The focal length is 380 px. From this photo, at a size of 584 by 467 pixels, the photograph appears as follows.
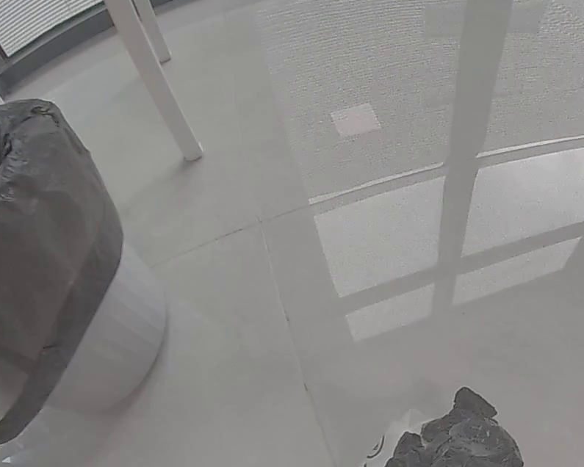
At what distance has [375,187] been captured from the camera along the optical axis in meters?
0.48

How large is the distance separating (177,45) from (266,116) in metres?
0.42

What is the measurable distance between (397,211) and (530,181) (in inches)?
7.05

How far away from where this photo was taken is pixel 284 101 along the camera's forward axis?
25.31 inches

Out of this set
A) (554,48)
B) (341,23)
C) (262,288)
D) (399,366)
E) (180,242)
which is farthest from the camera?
(341,23)

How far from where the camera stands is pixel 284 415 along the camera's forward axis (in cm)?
34.1

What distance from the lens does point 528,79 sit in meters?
0.56

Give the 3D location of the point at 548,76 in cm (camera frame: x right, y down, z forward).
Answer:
(40.6, -30.4, 56.5)

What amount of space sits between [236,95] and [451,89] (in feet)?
1.15

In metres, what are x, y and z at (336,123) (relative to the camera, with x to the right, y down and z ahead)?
(0.057, -0.160, 0.576)

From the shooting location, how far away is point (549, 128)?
0.48 meters

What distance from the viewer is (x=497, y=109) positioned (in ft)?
1.73

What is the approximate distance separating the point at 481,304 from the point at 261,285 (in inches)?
9.48

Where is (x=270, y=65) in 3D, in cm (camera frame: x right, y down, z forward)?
(-5.2, -30.4, 72.9)

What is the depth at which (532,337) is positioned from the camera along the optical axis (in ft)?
1.02

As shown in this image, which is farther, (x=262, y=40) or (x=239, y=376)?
(x=262, y=40)

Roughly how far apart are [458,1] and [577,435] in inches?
36.12

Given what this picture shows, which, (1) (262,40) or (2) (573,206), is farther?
(1) (262,40)

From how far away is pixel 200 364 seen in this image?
40.3cm

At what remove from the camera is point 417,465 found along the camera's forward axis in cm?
15.7

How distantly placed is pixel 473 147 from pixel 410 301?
252 mm

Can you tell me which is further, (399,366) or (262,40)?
(262,40)

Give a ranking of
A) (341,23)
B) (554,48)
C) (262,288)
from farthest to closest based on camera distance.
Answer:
(341,23) > (554,48) > (262,288)
